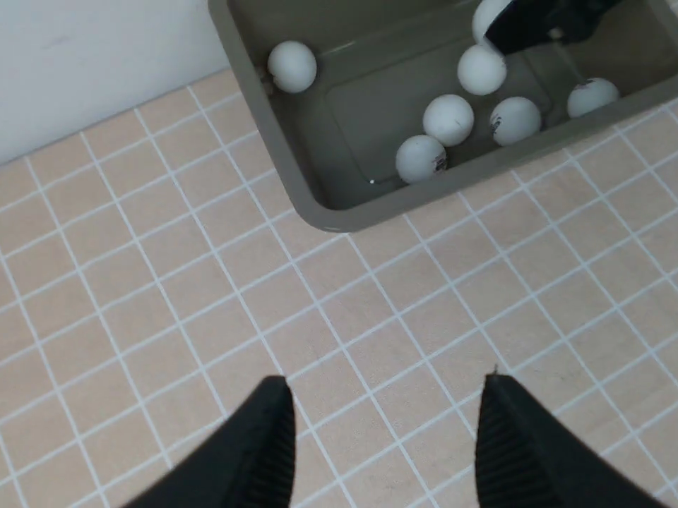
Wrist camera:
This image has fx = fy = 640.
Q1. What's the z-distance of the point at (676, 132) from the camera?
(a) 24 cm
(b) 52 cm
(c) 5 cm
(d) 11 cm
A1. b

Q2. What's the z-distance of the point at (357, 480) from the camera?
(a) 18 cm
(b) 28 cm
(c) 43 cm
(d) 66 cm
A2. c

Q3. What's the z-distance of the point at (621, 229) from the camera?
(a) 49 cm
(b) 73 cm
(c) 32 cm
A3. a

